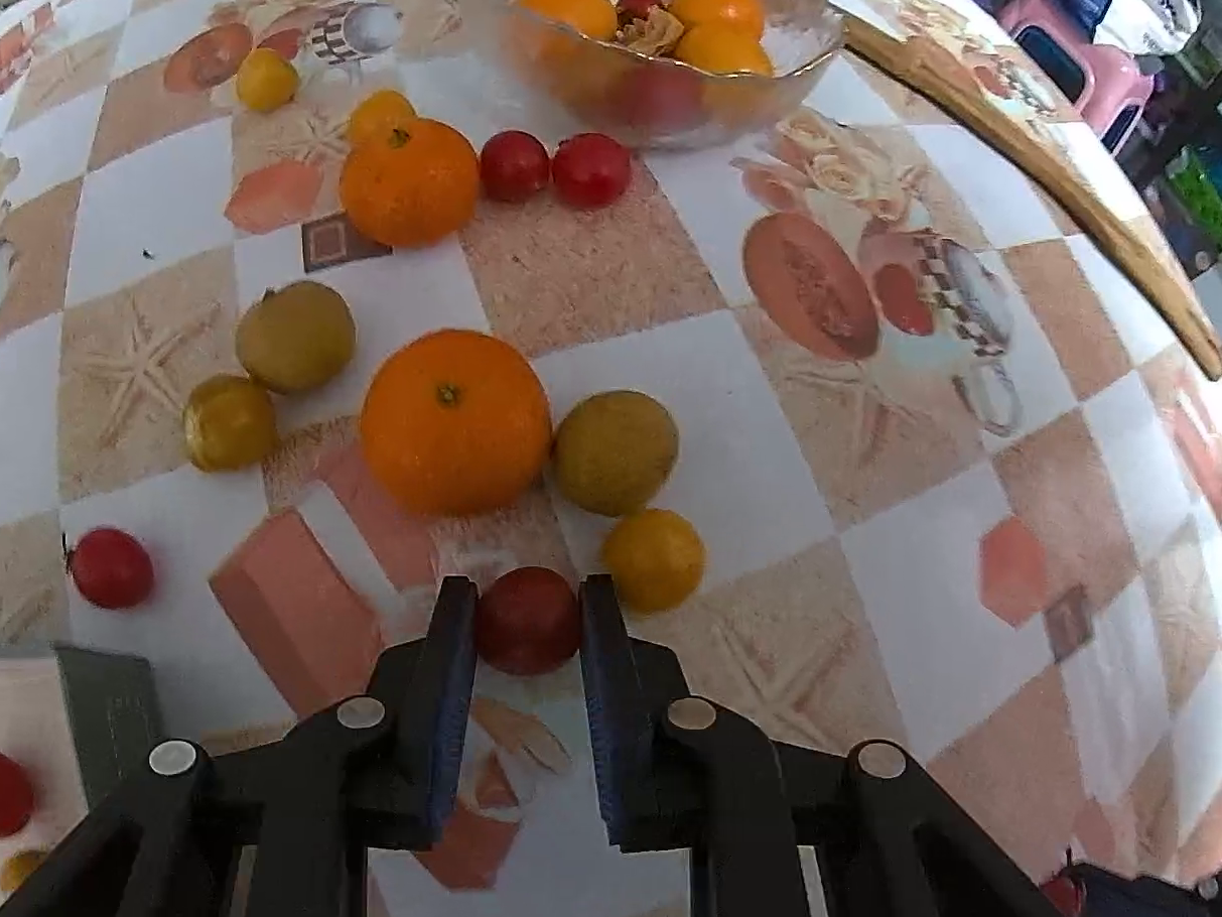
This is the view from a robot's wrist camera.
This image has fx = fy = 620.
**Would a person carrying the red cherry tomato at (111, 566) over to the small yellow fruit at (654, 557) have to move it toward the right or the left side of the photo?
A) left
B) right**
B)

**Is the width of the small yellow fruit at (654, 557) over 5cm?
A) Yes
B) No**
B)

